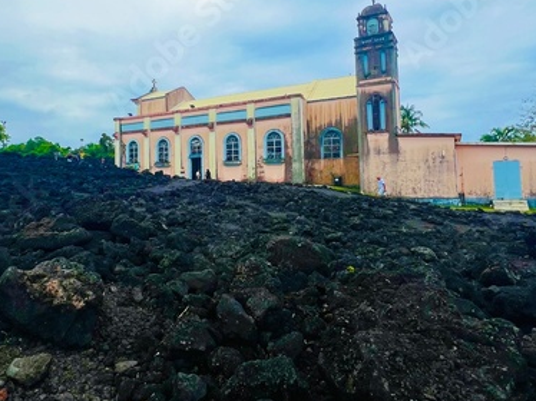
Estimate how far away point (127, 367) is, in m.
4.059
